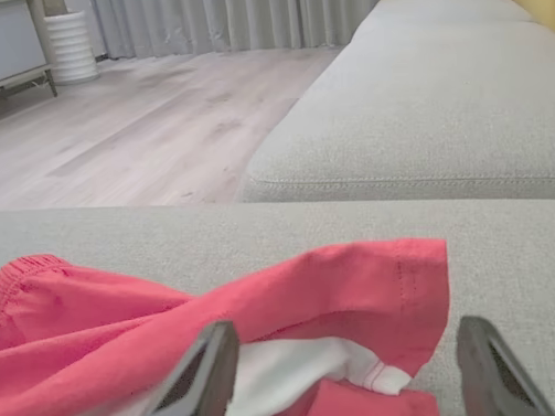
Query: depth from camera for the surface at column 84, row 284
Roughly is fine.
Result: Around 29 centimetres.
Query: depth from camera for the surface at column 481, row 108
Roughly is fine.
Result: Around 70 centimetres.
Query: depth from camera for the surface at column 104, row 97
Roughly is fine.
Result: Around 302 centimetres.
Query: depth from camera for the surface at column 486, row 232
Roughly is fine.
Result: Around 38 centimetres.
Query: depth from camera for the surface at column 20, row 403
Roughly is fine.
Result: Around 20 centimetres.
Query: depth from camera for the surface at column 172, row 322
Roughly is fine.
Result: Around 21 centimetres.
